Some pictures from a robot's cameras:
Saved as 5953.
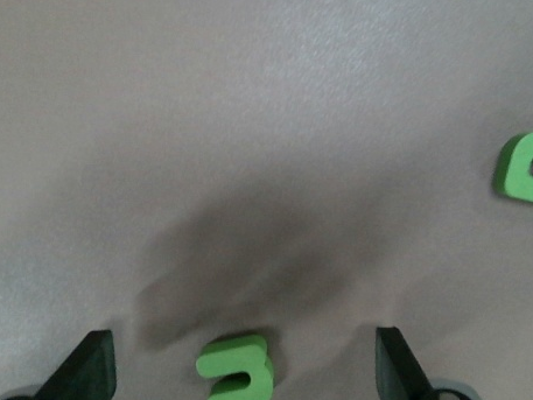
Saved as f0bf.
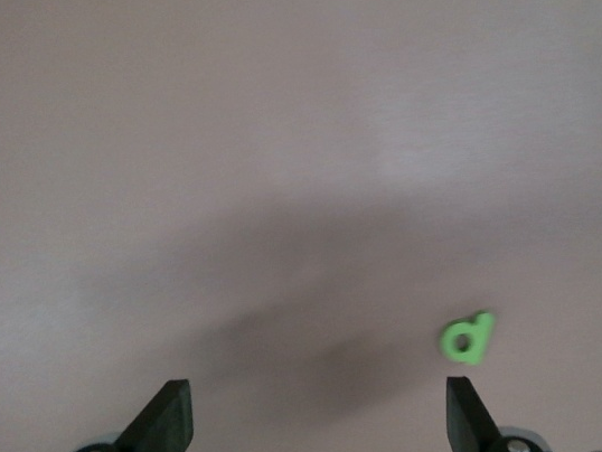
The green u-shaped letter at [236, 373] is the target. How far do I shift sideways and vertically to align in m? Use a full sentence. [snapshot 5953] In its own frame, the gripper should go toward the green u-shaped letter at [236, 373] by 0.003 meters left and 0.012 meters down.
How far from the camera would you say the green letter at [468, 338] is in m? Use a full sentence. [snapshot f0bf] The green letter at [468, 338] appears at a camera distance of 0.258 meters.
